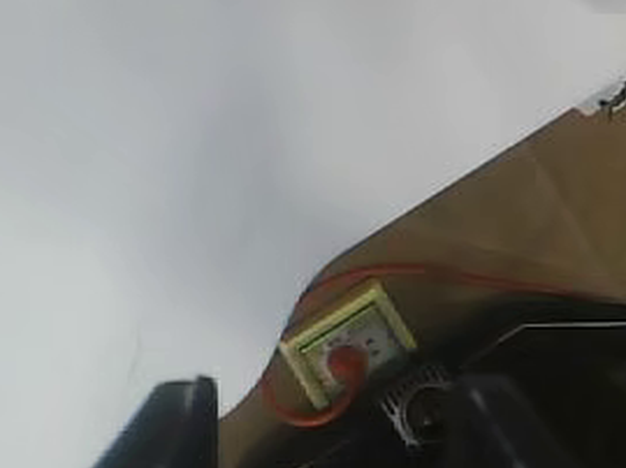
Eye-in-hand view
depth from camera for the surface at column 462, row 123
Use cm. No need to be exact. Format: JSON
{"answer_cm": 42}
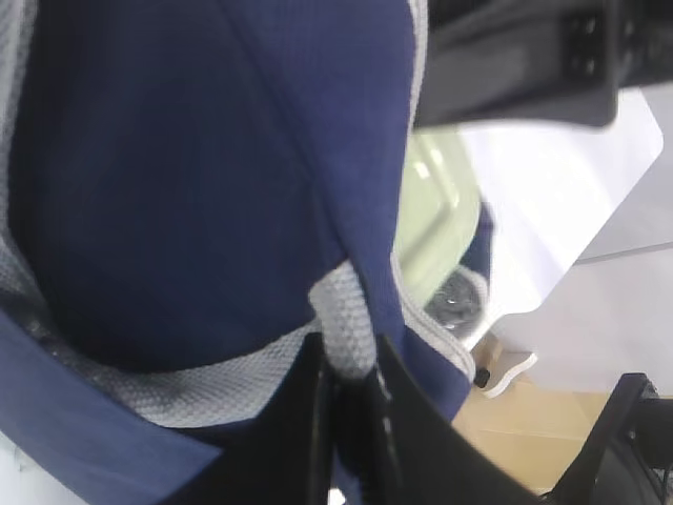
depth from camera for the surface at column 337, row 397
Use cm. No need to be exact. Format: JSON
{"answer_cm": 10}
